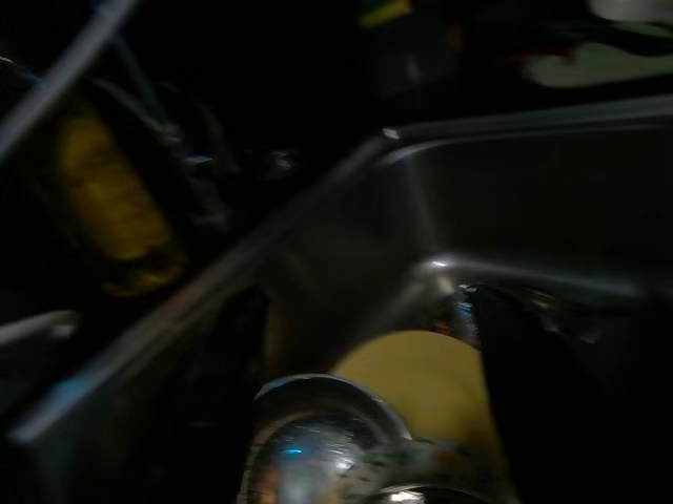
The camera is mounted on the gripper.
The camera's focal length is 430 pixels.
Where along the depth axis is pixel (360, 288), counting from the camera (inches)?
=> 20.1 inches
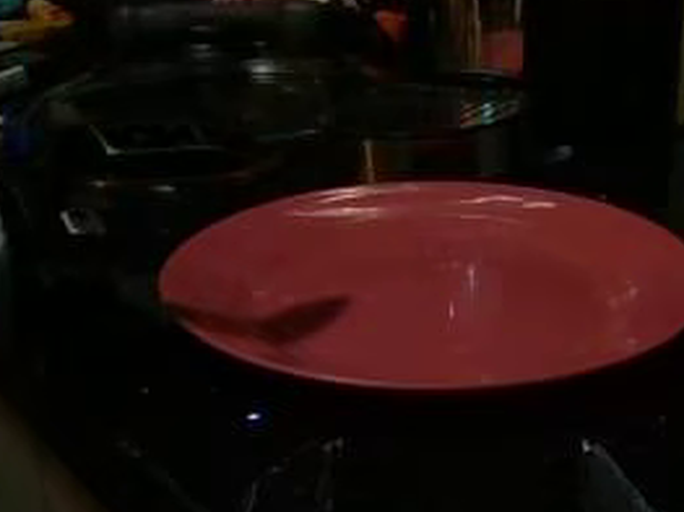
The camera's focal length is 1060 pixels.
Where along the depth axis is pixel (386, 253), counting from the camera (inches)?
=> 18.9 inches
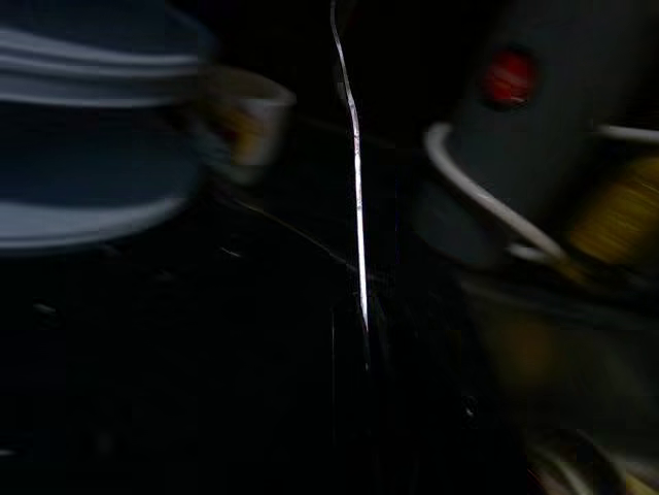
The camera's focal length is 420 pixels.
Where along the depth axis is pixel (560, 58), counting from the camera (inches)?
=> 12.5 inches
